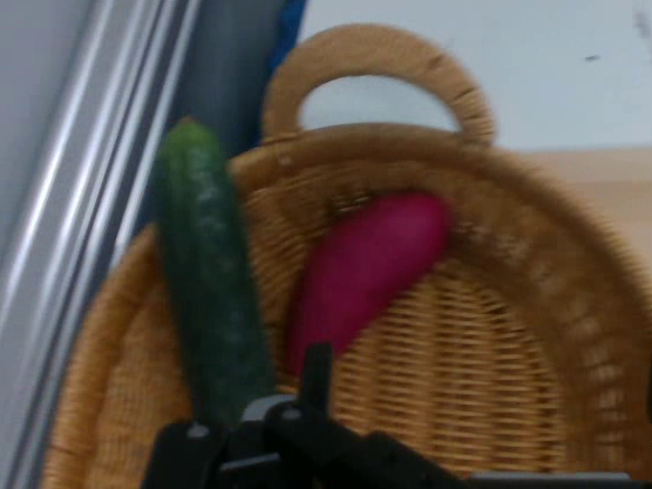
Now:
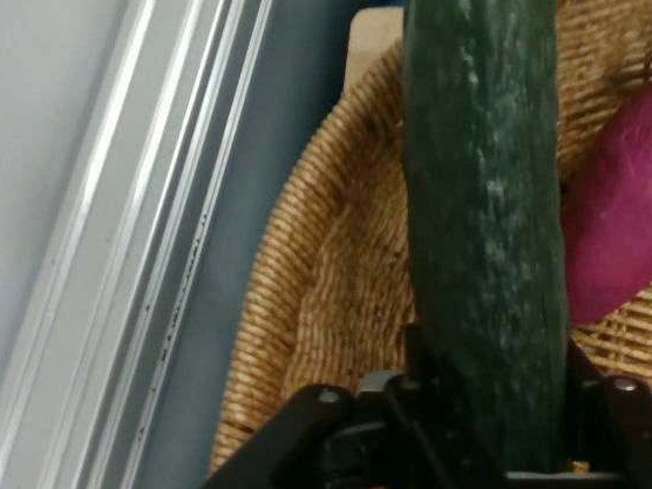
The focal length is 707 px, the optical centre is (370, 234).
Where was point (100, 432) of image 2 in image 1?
[12, 473]
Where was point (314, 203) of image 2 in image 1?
[111, 309]
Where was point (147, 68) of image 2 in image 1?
[55, 194]
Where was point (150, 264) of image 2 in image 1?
[53, 343]
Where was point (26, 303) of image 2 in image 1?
out of view
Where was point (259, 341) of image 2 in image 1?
[72, 398]
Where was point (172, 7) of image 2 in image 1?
[76, 147]
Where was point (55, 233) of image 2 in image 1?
out of view
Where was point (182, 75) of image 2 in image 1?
[81, 199]
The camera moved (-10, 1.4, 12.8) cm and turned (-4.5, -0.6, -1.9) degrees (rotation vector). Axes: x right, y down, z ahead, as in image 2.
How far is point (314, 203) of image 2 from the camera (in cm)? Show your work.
Same point in image 1: (111, 309)
Lens distortion: small
With the camera's turn undone = (111, 309) rotated by (4.5, 0.6, 1.9) degrees = (119, 245)
Disparity in x = 119 - 314 = -195 px
Pixels from centre = 119 - 370 = -251 px
Depth = (focal length * move right - pixels from centre * move ahead) / disparity = (707 * (-10) - (-251) * 12.8) / (-195) = (-7070 - (-3212.8)) / (-195) = -3857.2 / (-195) = 19.8 cm
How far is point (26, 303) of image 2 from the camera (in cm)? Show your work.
Same point in image 1: out of view, so can't triangulate
Depth: about 36.8 cm
